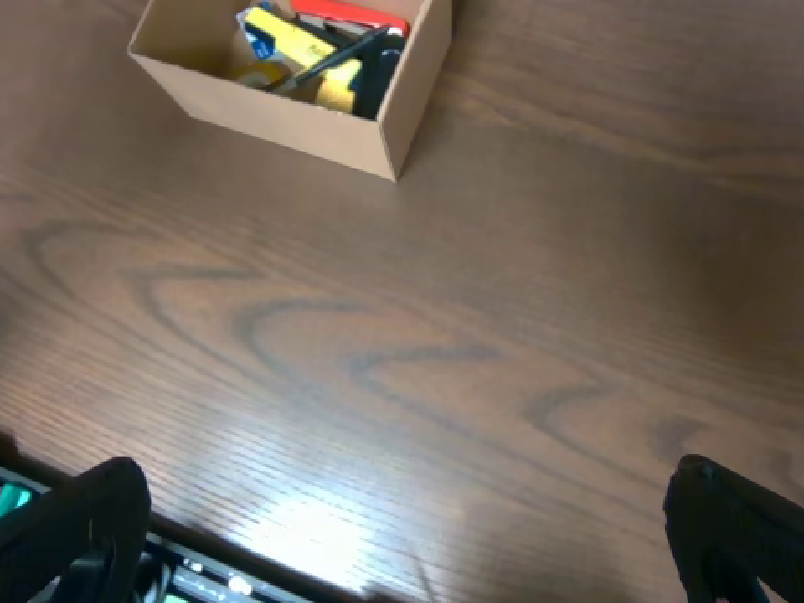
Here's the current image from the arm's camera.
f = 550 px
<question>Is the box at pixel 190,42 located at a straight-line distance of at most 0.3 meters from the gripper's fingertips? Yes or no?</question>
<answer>no</answer>
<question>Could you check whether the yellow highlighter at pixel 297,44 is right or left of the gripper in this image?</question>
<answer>left</answer>
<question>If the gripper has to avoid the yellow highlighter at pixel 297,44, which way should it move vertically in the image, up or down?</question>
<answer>down</answer>
